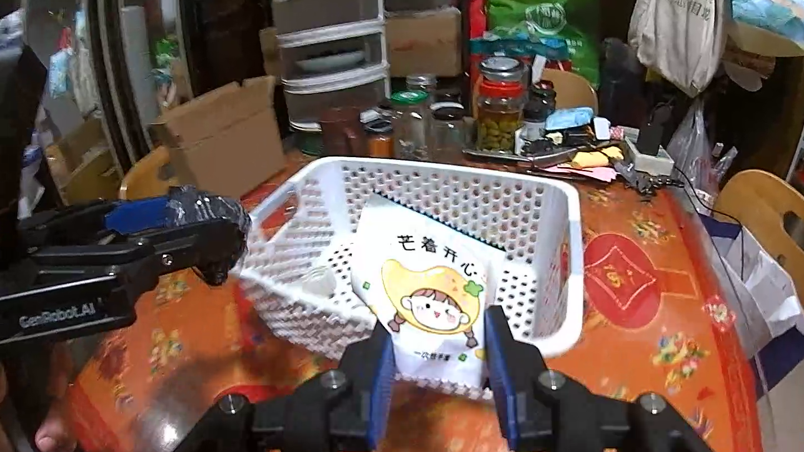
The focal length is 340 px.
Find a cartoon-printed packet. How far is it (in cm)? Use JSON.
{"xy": [427, 278], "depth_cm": 12.6}
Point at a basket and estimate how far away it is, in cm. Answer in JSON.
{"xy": [526, 215], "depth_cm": 36.5}
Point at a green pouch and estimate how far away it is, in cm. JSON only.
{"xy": [560, 7], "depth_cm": 84.6}
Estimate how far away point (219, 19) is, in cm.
82.4
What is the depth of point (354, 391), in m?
0.077
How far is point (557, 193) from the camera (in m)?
0.333
